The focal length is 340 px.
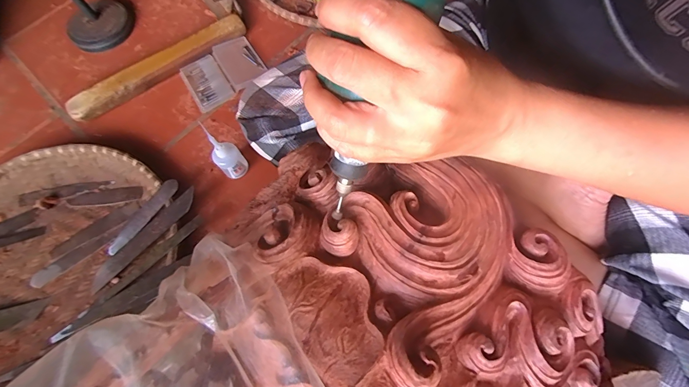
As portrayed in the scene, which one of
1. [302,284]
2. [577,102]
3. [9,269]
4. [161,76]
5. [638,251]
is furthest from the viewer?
[161,76]

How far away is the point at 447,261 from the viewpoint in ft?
0.734

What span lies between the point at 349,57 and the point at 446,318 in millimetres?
167

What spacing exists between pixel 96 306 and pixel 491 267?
46.9 centimetres

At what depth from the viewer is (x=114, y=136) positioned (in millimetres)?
537

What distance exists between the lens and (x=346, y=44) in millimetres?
147

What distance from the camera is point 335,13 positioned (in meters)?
0.145

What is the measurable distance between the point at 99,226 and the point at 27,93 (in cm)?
29.4

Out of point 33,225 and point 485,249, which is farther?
point 33,225

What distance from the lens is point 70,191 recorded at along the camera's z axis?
49.4cm

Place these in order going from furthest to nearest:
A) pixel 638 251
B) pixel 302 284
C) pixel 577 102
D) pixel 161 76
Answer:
1. pixel 161 76
2. pixel 638 251
3. pixel 302 284
4. pixel 577 102

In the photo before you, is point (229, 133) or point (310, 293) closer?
point (310, 293)

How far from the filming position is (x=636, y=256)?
336 mm

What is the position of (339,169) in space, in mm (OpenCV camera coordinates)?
(-3, -15, 212)

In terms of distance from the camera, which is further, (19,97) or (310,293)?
(19,97)

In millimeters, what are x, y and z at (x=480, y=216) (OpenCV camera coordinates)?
(96, 17, 240)

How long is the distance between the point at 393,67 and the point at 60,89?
0.670m

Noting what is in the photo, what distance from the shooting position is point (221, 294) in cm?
23.0

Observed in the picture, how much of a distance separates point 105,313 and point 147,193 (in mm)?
166

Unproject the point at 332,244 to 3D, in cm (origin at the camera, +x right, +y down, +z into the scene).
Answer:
(-0.8, 3.5, 23.3)

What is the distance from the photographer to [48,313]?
1.412ft

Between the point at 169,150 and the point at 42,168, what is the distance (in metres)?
0.175

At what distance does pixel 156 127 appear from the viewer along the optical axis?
54.5cm
